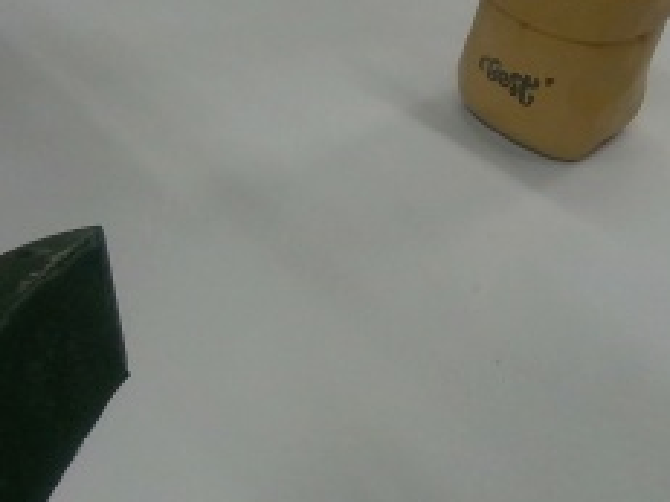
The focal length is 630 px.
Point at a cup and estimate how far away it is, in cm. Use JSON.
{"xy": [567, 56], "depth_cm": 25.0}
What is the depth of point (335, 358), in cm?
21.1
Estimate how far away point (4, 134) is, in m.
0.300
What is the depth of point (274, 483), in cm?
18.0
